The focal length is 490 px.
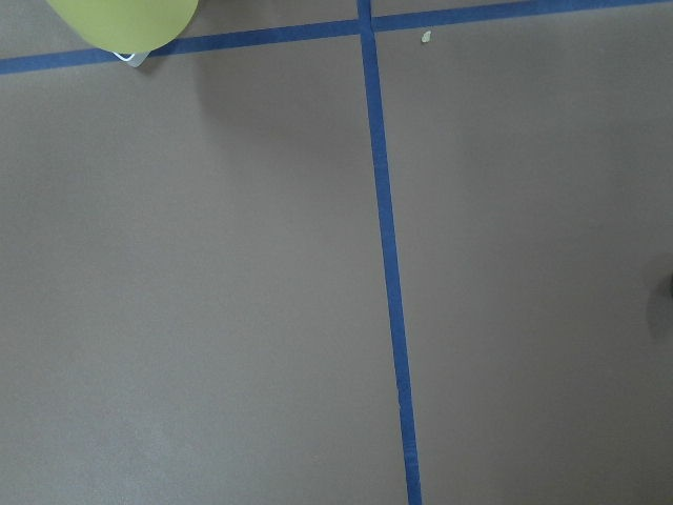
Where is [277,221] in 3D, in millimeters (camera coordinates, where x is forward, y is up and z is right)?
(339, 23, -41)

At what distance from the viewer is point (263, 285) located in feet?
1.124

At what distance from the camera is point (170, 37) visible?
0.820 feet

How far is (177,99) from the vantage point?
0.330 m

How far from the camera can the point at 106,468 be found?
0.353 metres

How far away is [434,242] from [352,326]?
8.3 cm

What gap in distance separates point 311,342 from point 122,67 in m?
0.227

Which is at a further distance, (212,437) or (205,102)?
(212,437)

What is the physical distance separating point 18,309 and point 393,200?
27.4cm

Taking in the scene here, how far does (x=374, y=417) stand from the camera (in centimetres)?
35.2

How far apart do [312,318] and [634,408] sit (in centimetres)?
24.3

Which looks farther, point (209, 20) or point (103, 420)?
point (103, 420)

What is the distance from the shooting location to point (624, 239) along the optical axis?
1.124ft

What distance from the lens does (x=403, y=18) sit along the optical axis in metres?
0.328

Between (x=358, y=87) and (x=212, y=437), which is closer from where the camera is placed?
(x=358, y=87)

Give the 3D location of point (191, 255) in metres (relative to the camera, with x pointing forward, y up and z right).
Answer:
(0.340, 0.000, -0.101)

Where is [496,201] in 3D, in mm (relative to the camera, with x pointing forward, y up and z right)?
(339, 37, 111)

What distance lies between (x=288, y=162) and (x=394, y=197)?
0.077m

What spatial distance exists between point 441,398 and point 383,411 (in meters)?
0.043

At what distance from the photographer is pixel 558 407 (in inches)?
13.91

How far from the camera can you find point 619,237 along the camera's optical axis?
0.343 metres
